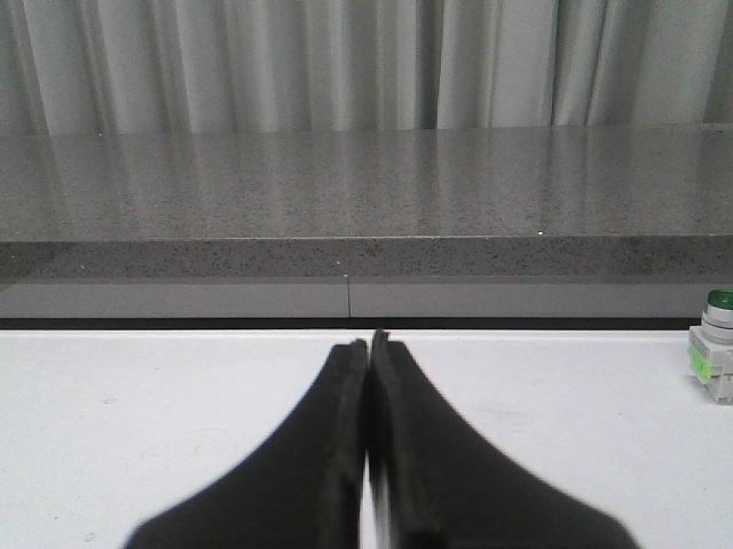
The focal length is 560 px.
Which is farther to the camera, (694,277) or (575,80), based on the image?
(575,80)

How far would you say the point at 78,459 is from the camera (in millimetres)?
399

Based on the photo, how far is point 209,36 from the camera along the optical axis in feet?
3.572

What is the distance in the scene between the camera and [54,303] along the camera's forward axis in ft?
1.878

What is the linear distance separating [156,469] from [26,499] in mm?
80

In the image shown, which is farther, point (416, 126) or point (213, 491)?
point (416, 126)

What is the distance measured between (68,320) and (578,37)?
92.3 centimetres

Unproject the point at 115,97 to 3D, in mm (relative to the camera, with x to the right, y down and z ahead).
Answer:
(-504, -302, 1130)

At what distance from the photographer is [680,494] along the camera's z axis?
1.131 ft

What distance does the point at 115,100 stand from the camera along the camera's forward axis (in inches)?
44.57

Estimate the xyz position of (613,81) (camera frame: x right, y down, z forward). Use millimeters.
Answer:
(459, -313, 1058)

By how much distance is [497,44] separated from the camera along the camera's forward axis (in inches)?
40.74

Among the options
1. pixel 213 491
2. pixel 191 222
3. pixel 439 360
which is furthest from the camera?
pixel 191 222

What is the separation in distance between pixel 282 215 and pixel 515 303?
254 mm

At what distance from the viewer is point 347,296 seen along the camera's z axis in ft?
1.819

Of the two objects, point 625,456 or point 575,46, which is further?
point 575,46

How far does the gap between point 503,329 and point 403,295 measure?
101mm

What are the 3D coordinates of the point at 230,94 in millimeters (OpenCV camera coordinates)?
(-277, -314, 1141)

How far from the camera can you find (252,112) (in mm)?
1132

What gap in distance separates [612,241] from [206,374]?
1.226 feet

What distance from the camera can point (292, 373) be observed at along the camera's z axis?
0.489 meters

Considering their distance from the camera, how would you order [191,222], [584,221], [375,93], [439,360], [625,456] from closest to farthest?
[625,456] < [439,360] < [584,221] < [191,222] < [375,93]

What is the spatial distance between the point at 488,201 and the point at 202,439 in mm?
375
